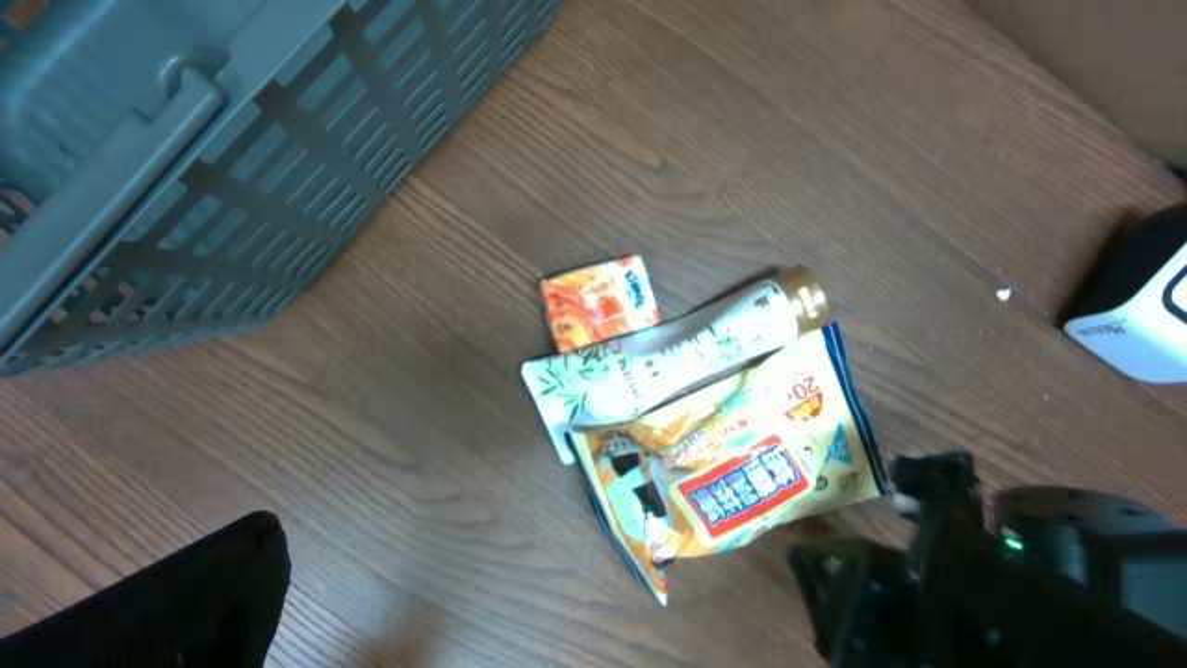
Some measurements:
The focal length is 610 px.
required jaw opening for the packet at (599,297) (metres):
0.050
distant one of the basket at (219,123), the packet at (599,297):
packet
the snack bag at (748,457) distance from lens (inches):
16.5
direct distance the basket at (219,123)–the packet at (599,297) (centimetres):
25.9
